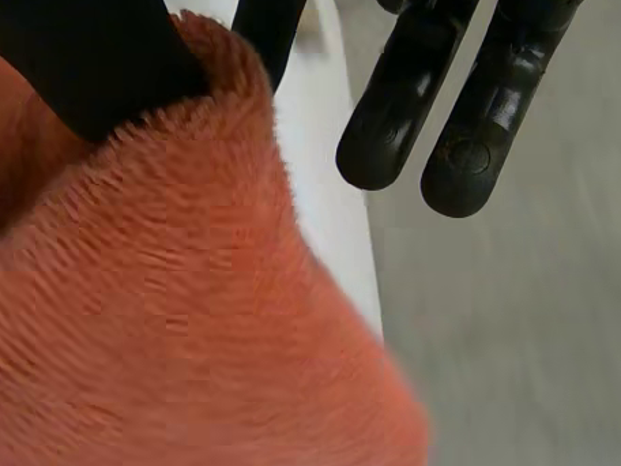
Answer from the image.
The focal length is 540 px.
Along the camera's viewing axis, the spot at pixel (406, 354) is 0.668 m out.
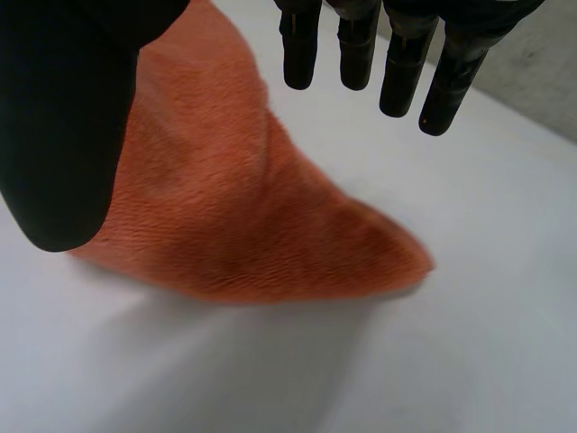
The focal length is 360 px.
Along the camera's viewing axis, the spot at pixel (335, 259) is 0.208 m out.
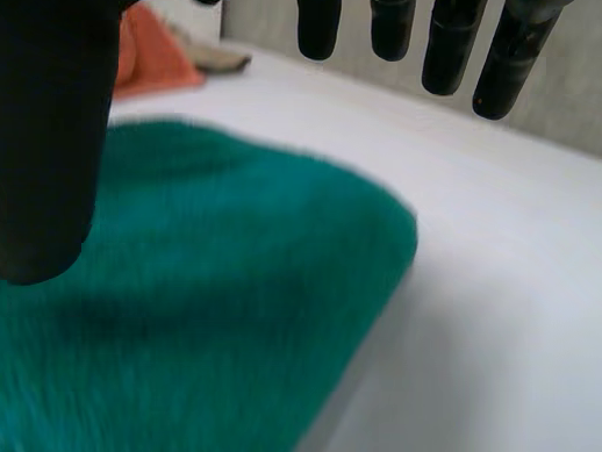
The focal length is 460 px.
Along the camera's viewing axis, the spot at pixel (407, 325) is 0.218 m out.
